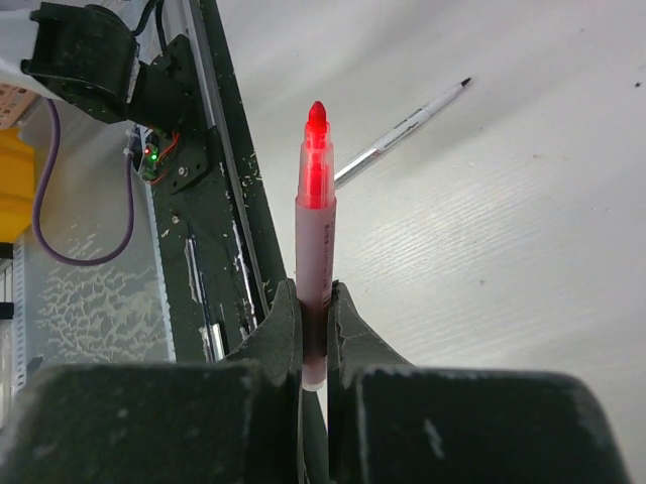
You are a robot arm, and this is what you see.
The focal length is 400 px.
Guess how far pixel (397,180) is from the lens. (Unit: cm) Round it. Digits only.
30
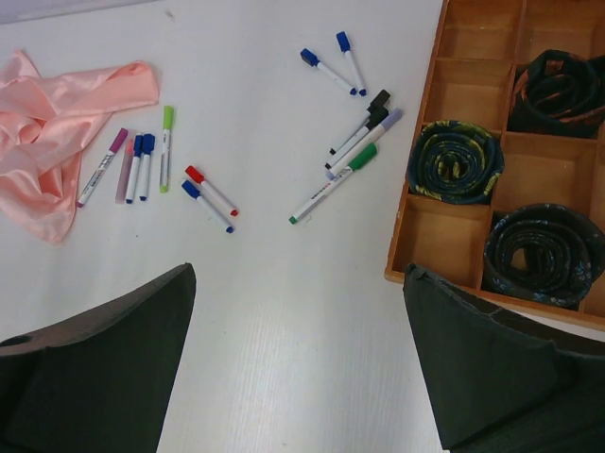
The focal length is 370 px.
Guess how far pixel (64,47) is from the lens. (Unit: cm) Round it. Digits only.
68
